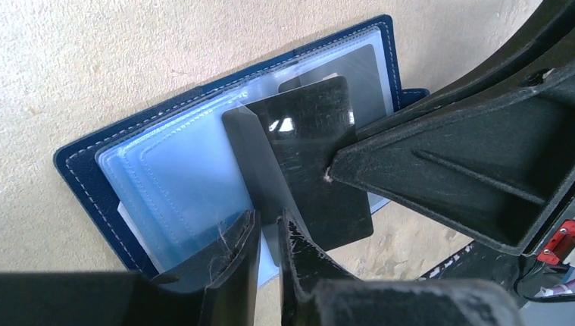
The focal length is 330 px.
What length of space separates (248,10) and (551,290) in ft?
1.281

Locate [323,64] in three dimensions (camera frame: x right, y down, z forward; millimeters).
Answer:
(16, -44, 147)

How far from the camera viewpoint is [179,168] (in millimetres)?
129

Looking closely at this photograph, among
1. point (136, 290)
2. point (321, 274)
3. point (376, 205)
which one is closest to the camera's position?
point (136, 290)

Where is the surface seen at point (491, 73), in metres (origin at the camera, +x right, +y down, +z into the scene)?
(0.083, -0.036, 0.131)

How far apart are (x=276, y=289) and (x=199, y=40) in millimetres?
133

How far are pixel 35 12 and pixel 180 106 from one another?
52 millimetres

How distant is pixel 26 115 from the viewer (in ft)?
0.347

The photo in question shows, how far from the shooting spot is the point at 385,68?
0.548ft

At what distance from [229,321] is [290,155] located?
0.079 metres

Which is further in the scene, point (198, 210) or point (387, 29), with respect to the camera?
point (387, 29)

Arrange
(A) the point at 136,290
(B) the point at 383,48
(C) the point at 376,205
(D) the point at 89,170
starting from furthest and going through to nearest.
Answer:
1. (C) the point at 376,205
2. (B) the point at 383,48
3. (D) the point at 89,170
4. (A) the point at 136,290

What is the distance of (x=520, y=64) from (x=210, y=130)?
12.6 centimetres

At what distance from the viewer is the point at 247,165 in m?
0.143

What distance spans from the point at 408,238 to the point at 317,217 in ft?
0.354

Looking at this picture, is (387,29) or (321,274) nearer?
(321,274)

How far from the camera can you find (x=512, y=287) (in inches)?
12.45

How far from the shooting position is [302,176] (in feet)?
0.476

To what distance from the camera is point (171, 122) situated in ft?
0.409

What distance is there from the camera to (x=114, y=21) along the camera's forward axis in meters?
0.111

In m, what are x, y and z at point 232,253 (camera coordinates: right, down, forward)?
(-0.015, 0.025, 0.091)

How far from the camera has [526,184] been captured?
12.3 centimetres

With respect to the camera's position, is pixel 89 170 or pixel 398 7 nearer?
pixel 89 170
